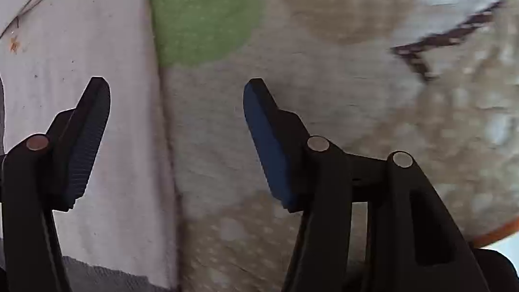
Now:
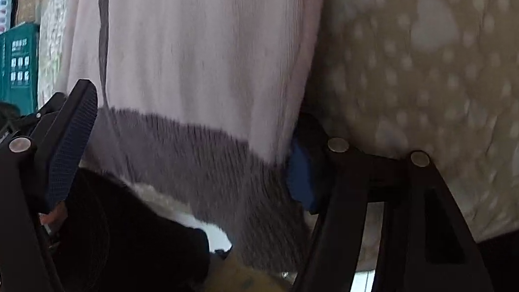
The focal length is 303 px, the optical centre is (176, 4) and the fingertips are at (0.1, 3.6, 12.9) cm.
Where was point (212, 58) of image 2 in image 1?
[101, 235]
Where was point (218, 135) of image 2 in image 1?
[117, 272]
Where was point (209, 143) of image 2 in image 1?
[112, 277]
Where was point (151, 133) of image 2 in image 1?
[67, 267]
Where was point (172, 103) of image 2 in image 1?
[78, 252]
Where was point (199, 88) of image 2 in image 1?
[97, 247]
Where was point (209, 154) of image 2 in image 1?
[113, 282]
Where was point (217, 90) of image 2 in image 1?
[113, 251]
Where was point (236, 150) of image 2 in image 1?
[135, 280]
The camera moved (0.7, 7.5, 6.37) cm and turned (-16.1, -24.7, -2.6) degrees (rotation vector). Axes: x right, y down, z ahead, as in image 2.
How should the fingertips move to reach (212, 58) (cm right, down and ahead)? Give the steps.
Match in image 1: (101, 235)
Lens distortion: too large to triangulate
Estimated depth ≈ 13.6 cm
Right of the camera = (x − centre x) × depth ÷ focal length = (212 − 176) × 13.6 ÷ 303 = 1.6 cm
Down from the camera = (y − centre y) × depth ÷ focal length = (58 − 4) × 13.6 ÷ 303 = 2.4 cm
From the fingertips = (right, down, depth) − fingertips = (1.6, 2.4, 13.6) − (0.1, 3.6, 12.9) = (1.5, -1.2, 0.7) cm
Would closing now pinch that exact spot? maybe
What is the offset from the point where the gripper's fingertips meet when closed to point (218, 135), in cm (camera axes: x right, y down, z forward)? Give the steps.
Match in image 1: (117, 272)
Lens distortion: too large to triangulate
Estimated depth ≈ 12.7 cm
Right of the camera ≈ 1.9 cm
Down from the camera ≈ 5.9 cm
From the fingertips = (right, down, depth) − fingertips = (1.9, 5.9, 12.7) − (0.1, 3.6, 12.9) = (1.8, 2.3, -0.2) cm
Would closing now pinch that exact spot? no
